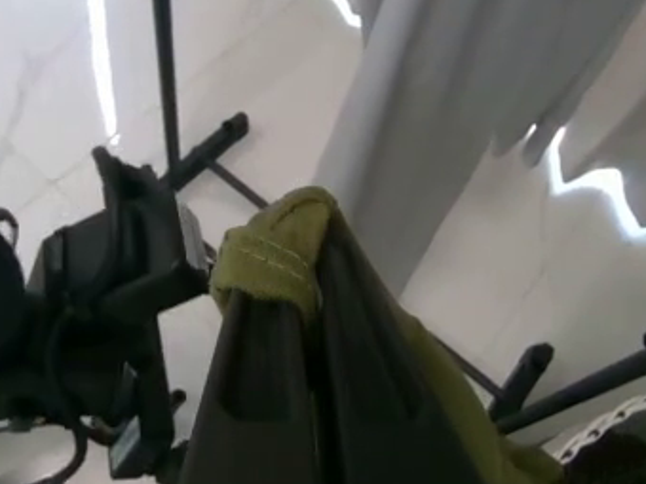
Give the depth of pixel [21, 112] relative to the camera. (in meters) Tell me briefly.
Roughly 1.19 metres.
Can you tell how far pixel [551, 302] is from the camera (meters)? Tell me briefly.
That's 1.20 metres.
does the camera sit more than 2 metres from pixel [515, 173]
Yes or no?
no
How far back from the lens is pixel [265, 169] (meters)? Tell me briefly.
1.23 metres from the camera.
